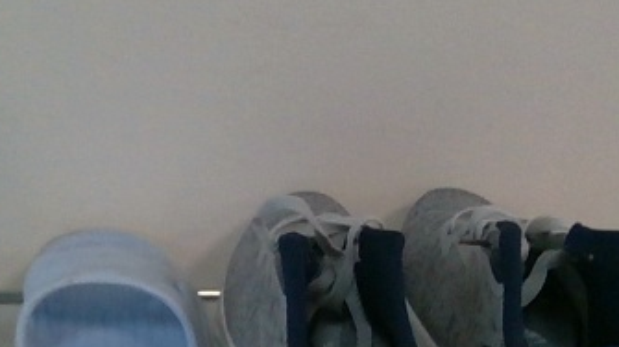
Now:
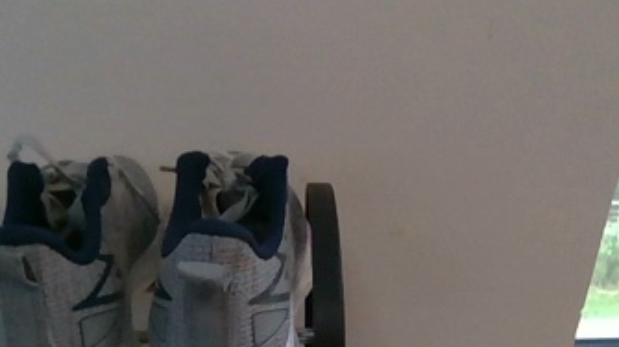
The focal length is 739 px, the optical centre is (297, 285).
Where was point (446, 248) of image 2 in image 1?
hidden
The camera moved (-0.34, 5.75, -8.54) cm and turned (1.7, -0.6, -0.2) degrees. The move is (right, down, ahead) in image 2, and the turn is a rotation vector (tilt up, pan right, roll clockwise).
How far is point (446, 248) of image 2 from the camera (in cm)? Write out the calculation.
Match in image 1: hidden, so can't triangulate
Estimated depth ≈ 59.3 cm
